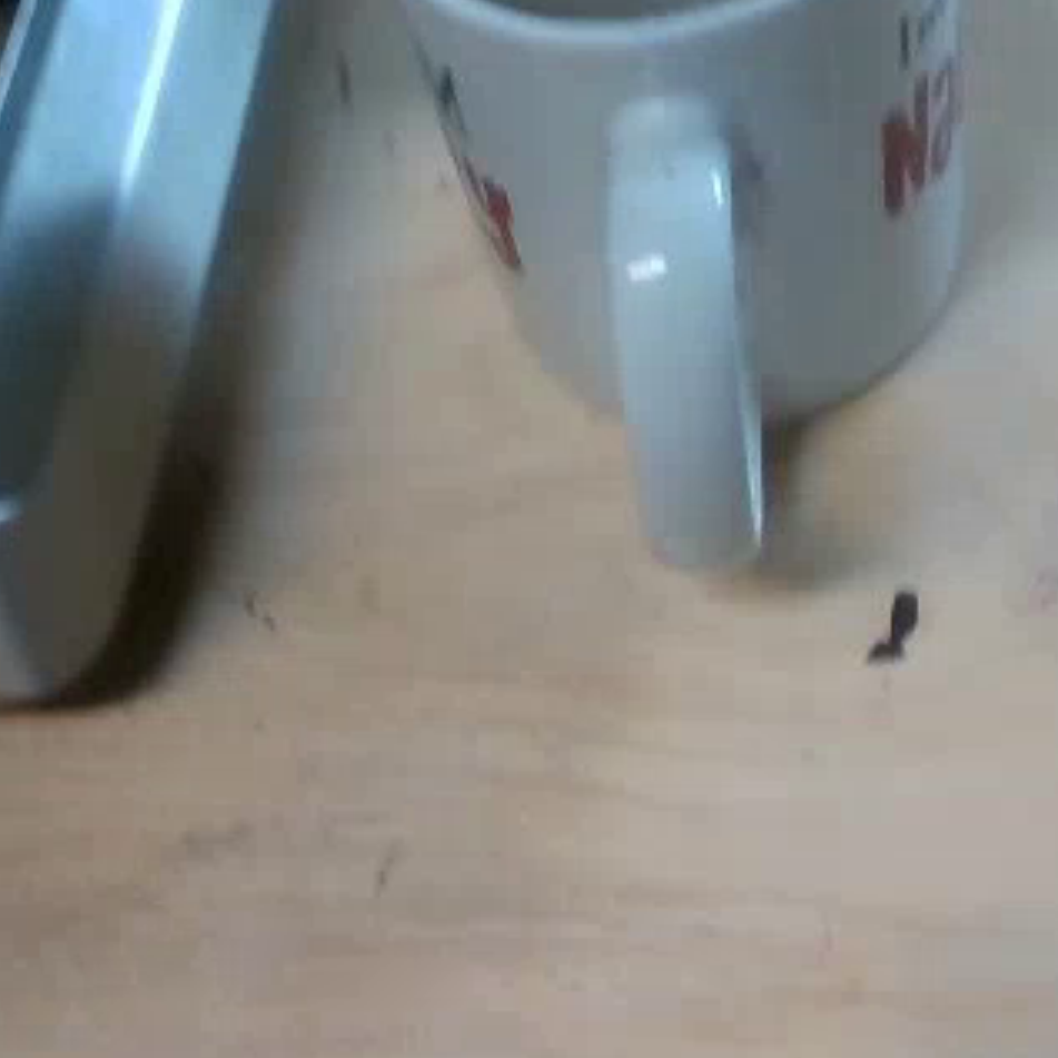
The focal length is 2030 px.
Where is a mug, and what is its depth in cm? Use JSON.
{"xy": [685, 45], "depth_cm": 26.2}
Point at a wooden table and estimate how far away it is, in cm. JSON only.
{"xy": [502, 779], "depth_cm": 31.2}
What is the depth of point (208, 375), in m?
0.366
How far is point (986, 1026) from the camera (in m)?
0.278
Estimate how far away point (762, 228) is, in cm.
29.3
